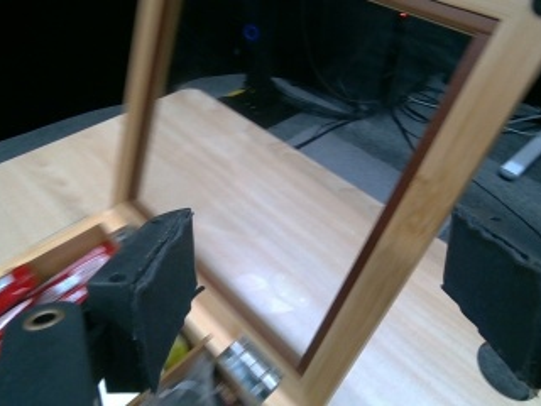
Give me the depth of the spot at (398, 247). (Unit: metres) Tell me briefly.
0.16 m or so.
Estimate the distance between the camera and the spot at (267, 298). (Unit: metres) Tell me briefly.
0.23 m, roughly.
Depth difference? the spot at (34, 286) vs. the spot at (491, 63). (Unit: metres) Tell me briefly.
Roughly 0.14 m.
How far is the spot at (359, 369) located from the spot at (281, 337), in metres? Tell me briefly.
Around 0.12 m, point to point.
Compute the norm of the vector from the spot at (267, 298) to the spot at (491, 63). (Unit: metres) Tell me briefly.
Roughly 0.17 m in a straight line.
